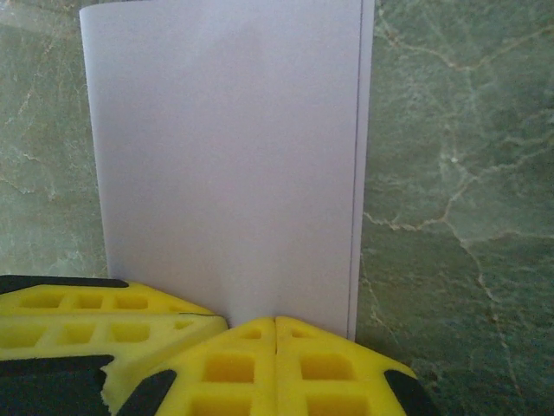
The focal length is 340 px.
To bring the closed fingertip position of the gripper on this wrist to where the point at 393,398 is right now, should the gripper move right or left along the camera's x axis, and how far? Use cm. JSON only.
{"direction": "right", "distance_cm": 1.7}

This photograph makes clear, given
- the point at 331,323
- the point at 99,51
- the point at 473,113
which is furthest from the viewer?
the point at 99,51

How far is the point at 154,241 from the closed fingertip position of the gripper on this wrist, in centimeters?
4.5

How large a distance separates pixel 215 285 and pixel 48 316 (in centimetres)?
3.9

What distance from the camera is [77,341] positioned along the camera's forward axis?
0.255 ft

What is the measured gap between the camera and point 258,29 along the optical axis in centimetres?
6.8

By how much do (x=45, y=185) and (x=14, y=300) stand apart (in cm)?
7.0

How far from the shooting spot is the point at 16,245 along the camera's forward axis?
7.02 inches

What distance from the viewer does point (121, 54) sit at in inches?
3.66

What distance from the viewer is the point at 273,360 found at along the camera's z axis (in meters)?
0.062

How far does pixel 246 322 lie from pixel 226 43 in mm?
65

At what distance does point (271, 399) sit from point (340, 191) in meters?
0.037

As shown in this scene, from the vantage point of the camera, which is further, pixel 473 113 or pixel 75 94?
pixel 75 94

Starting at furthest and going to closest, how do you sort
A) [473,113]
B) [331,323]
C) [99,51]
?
1. [99,51]
2. [331,323]
3. [473,113]

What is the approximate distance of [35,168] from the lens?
143mm

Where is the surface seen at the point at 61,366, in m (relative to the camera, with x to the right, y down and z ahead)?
(-0.042, 0.031, 0.064)

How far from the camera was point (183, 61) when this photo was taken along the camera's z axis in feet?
0.268

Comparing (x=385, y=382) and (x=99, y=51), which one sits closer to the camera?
(x=385, y=382)

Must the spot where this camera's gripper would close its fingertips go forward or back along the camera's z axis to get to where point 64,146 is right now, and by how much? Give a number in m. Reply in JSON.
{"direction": "forward", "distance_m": 0.029}

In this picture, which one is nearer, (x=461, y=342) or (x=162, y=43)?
(x=461, y=342)

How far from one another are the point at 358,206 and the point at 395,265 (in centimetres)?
1.2

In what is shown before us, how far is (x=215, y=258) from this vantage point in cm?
8.5

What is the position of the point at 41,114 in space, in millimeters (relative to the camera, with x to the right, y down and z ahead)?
(-93, -35, 130)

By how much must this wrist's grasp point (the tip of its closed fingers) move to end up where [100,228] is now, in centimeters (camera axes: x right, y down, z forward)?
(-6.2, -2.7, 2.3)

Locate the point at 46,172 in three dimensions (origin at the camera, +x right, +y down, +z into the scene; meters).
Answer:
(-0.096, -0.014, 0.137)

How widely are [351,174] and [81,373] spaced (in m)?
0.063

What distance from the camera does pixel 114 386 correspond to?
0.066 metres
